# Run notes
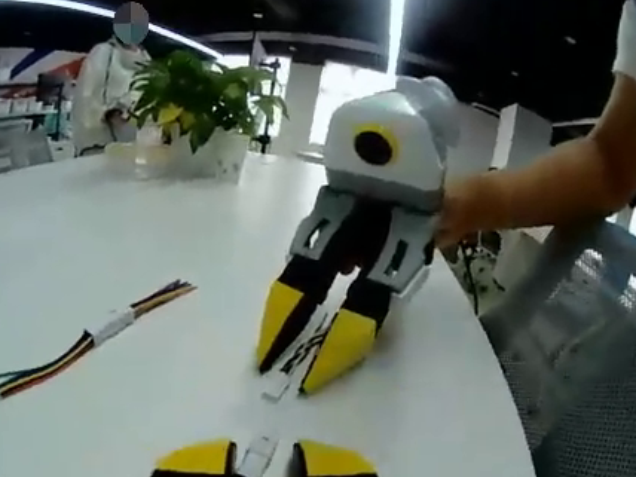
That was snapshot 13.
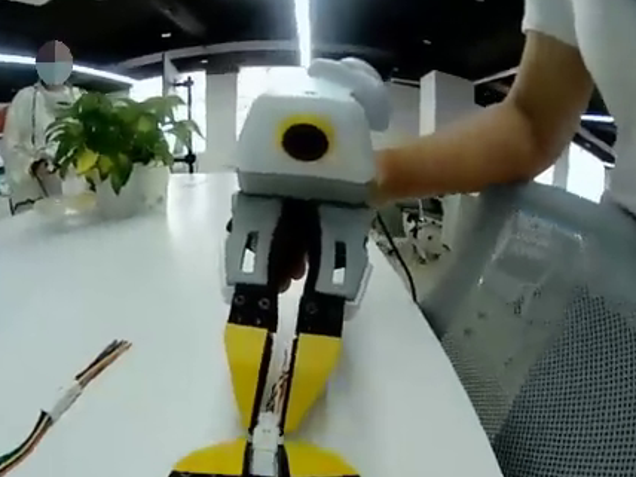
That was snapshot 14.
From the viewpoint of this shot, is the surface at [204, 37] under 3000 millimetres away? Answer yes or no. No
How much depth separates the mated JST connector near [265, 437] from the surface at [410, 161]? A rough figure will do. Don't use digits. One hundred eighty-three millimetres
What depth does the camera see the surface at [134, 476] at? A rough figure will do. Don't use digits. One hundred one millimetres
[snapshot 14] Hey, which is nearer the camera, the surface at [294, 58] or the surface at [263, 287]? The surface at [263, 287]
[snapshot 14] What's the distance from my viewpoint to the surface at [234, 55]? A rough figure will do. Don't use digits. Four thousand eight hundred one millimetres
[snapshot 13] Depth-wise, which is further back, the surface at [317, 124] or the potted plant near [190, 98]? The surface at [317, 124]
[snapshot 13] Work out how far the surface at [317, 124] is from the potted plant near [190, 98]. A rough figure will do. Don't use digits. Five thousand forty-two millimetres
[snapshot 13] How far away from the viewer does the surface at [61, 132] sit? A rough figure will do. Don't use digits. Two thousand eight hundred seventy-nine millimetres
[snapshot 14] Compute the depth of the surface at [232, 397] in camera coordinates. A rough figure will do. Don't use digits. One hundred seventy-two millimetres
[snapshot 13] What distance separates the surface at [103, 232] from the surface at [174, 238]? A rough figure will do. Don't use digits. Eighty-five millimetres
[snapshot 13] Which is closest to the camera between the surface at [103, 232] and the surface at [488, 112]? The surface at [103, 232]
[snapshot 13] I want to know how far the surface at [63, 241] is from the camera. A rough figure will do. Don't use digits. Two hundred forty-nine millimetres
